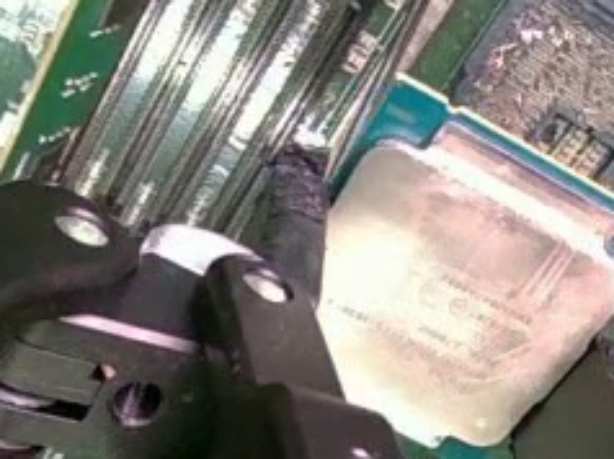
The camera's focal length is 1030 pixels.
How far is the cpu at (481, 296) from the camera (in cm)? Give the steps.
Actual size ≈ 4.2 cm
Opposite edges: (327, 210), (579, 352)
Apparent size = √((579 − 327)² + (352 − 210)²) = 289 px
Distance from the camera = focal length × actual size ÷ apparent size = 1030 × 4.2 ÷ 289 = 15.0 cm
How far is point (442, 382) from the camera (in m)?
0.153
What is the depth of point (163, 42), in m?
0.177
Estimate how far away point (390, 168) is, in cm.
13.3
